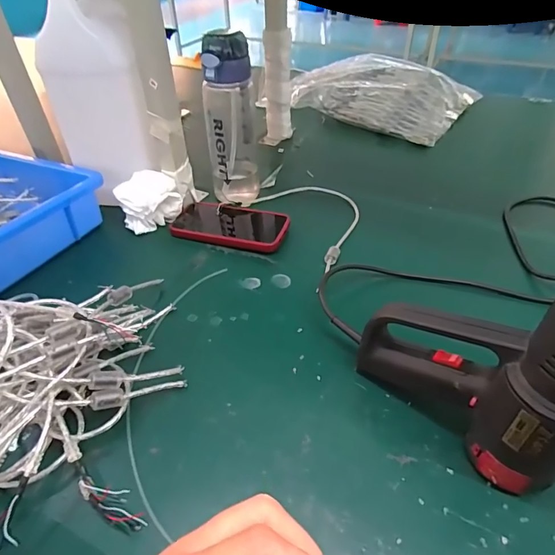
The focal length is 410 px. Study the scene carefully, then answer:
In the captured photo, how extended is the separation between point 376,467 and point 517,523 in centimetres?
10.8

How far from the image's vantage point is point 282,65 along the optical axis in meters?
0.750

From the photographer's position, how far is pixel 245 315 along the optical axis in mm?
474

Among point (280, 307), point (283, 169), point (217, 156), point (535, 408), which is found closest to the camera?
point (535, 408)

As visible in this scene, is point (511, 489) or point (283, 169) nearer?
point (511, 489)

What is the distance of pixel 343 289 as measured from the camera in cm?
52.5

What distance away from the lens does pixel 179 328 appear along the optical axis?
0.454 m

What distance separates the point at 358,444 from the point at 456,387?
0.098m

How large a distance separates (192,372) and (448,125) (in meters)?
0.745

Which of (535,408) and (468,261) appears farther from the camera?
(468,261)

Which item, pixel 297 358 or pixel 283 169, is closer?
pixel 297 358

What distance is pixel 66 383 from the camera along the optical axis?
0.345m

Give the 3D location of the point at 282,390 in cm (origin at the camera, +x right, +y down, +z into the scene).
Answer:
(0.5, 11.1, 39.9)

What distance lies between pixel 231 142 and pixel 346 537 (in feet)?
1.721

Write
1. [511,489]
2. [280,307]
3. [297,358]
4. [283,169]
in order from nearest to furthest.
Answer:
[511,489] < [297,358] < [280,307] < [283,169]

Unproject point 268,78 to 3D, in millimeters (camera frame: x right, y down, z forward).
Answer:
(-18, -376, 767)

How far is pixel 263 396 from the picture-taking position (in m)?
0.393

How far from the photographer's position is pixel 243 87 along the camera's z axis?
59.4cm

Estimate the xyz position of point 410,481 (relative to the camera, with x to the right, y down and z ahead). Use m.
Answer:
(0.109, 0.167, 0.333)

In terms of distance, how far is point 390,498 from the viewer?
0.324 metres

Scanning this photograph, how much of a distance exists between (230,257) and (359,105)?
51.9 cm

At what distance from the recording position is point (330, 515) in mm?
316

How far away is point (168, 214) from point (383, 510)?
1.546 ft
